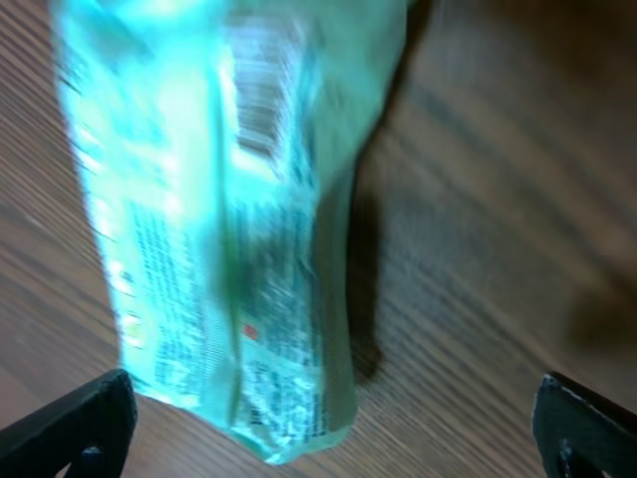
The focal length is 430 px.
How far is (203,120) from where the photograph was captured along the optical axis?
0.084 meters

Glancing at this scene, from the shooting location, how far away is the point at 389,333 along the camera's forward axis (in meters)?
0.121

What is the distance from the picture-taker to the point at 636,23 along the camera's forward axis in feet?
0.232

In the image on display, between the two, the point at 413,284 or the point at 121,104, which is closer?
the point at 121,104

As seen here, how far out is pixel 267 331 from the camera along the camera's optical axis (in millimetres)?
105

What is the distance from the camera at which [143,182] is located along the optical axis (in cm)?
9.7

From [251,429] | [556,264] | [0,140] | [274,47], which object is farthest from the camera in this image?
[0,140]

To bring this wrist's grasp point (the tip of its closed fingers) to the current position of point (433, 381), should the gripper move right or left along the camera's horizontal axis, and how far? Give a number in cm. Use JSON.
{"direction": "right", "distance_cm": 3.0}

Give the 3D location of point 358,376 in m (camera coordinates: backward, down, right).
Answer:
(-0.133, 0.043, 0.013)

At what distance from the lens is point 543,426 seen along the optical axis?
0.090 meters

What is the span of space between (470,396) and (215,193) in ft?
0.290

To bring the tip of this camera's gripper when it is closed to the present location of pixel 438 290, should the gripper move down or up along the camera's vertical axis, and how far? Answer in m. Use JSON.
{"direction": "up", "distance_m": 0.021}

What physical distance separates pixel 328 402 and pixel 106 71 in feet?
0.305

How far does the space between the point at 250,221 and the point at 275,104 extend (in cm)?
2.6

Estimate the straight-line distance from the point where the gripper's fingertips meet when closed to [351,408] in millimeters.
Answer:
29

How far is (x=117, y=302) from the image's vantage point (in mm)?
119

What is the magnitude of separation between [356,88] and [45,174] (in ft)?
0.397

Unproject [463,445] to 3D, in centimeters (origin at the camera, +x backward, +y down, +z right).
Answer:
(-12.9, 6.3, 4.4)

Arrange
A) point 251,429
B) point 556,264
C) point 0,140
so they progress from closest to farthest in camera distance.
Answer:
point 556,264 → point 251,429 → point 0,140

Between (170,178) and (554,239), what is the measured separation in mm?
84

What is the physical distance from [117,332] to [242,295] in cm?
10.0

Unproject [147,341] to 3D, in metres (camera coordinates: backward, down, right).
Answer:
(-0.120, 0.028, -0.047)

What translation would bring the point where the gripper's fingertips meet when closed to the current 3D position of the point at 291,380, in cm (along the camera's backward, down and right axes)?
(-1.5, 0.1, -1.0)

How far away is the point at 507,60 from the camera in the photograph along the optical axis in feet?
0.265

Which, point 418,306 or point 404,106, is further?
point 418,306

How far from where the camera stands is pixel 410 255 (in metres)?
0.107

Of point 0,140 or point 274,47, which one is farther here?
point 0,140
